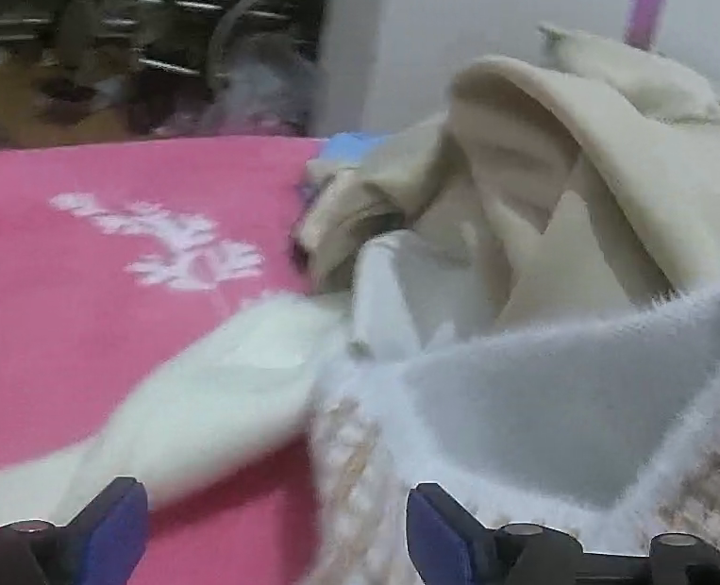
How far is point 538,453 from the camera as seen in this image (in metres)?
0.22

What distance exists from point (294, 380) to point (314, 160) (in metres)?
0.26

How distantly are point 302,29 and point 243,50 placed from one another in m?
0.17

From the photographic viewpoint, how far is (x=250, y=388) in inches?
10.07

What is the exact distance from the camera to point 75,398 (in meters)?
0.27

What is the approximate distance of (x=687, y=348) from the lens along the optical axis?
0.658ft

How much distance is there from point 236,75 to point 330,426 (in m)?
1.74

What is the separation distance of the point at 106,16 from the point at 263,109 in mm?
540

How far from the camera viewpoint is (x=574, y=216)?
0.23 m

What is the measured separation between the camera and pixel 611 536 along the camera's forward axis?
7.54 inches

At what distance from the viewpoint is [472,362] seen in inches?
9.37

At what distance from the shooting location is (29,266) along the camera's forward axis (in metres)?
0.35

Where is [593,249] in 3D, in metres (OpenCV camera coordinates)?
(0.079, -0.015, 0.230)

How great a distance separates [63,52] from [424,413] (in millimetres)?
2001

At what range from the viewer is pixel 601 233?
22.9 cm

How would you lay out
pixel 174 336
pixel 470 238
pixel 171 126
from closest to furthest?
pixel 470 238 → pixel 174 336 → pixel 171 126

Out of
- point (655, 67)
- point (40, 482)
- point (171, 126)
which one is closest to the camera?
point (40, 482)

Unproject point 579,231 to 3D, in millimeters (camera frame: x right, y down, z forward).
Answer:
(75, -21, 231)

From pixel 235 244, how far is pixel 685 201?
0.26 metres

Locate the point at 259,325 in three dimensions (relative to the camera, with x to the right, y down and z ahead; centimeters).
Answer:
(-4.2, 1.4, 29.6)

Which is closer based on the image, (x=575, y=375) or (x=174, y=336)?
(x=575, y=375)

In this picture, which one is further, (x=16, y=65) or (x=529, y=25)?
(x=16, y=65)
